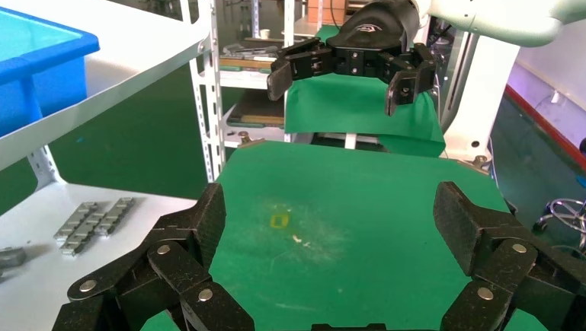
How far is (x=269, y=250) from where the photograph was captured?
534 millimetres

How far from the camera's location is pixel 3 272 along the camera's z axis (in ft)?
1.92

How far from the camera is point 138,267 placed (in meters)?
0.11

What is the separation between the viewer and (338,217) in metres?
0.61

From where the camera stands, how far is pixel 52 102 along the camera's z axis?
39.8 centimetres

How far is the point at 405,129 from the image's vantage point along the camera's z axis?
4.389 feet

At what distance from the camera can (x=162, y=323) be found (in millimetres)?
422

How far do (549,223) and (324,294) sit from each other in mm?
1991

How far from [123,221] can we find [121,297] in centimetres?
70.4

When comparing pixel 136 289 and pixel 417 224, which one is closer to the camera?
pixel 136 289

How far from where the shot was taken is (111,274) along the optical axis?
0.10 m

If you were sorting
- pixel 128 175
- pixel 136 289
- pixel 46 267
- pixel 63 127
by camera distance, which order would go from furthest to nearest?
pixel 128 175 > pixel 46 267 > pixel 63 127 > pixel 136 289

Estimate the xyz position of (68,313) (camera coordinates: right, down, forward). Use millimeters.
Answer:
(-57, 38, 85)

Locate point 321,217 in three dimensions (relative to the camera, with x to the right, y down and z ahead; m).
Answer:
(0.054, 0.096, 0.608)

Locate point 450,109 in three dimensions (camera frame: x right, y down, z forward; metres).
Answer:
(0.860, -0.307, 1.774)

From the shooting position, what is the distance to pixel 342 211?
0.62m

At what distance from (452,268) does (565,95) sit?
3.02 metres

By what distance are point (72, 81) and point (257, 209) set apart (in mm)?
342

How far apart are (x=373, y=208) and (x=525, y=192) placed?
198.5cm

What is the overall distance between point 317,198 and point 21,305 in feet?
1.69

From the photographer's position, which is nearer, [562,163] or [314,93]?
[314,93]

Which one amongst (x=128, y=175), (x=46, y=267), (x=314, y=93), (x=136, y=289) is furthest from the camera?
(x=128, y=175)
